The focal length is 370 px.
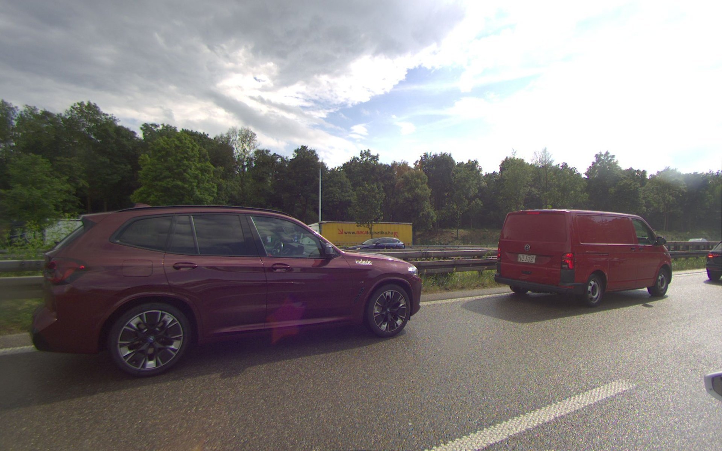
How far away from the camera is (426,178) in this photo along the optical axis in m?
72.0

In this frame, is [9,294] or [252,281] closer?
[252,281]

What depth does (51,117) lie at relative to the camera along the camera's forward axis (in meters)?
62.5

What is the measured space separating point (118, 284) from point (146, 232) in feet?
2.62

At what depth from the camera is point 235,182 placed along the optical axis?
237 feet

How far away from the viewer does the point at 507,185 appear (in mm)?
73478

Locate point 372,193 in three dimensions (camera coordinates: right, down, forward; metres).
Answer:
(1.02, -3.66, 40.76)

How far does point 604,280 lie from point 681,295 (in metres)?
2.69

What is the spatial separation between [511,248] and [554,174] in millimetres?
75470

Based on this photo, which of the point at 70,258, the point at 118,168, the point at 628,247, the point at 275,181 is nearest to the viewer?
the point at 70,258

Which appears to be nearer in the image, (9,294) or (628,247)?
(9,294)

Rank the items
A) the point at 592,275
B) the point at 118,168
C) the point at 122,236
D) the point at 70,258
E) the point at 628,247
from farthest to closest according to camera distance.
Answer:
1. the point at 118,168
2. the point at 628,247
3. the point at 592,275
4. the point at 122,236
5. the point at 70,258

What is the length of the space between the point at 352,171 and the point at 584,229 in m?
61.8

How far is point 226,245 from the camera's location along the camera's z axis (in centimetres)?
428

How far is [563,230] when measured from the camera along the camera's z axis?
7199mm

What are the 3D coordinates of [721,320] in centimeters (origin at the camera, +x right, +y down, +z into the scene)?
(622, 154, 645)

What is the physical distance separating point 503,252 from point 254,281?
236 inches

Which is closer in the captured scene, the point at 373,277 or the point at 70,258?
the point at 70,258

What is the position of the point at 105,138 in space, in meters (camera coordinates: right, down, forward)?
(-38.09, -12.70, 54.65)

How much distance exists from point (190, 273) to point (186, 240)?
387 millimetres

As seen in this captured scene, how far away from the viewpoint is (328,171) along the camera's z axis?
62890mm

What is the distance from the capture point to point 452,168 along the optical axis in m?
71.7

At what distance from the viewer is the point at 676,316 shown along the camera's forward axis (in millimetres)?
6485
